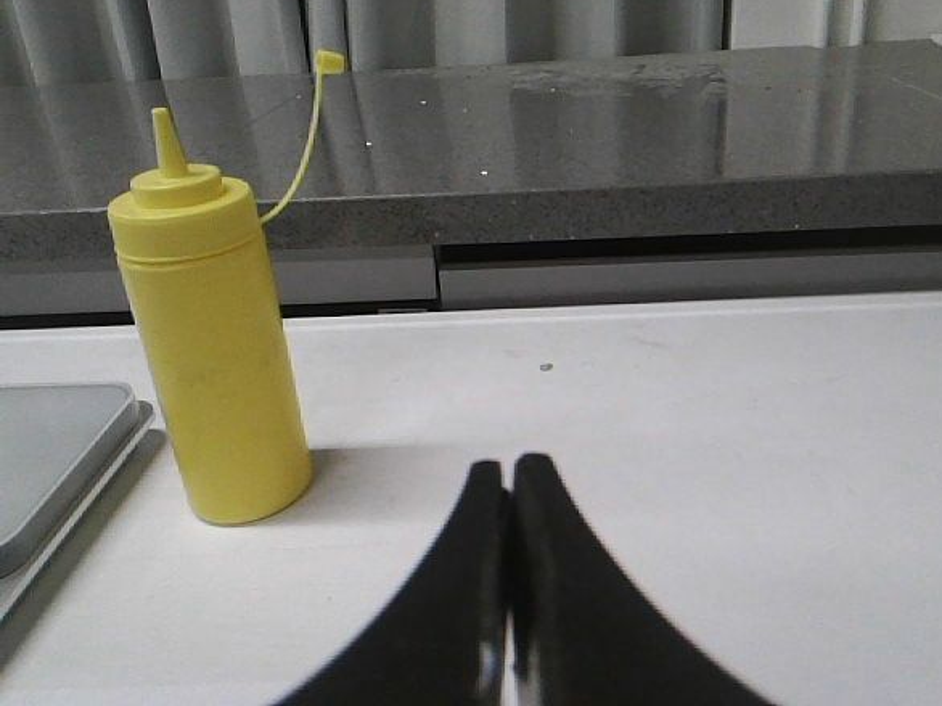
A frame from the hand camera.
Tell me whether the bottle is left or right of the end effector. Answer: The bottle lies to the gripper's left.
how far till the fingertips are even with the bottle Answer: Depth-wise, along the approach, the bottle lies in front of the fingers by 22.2cm.
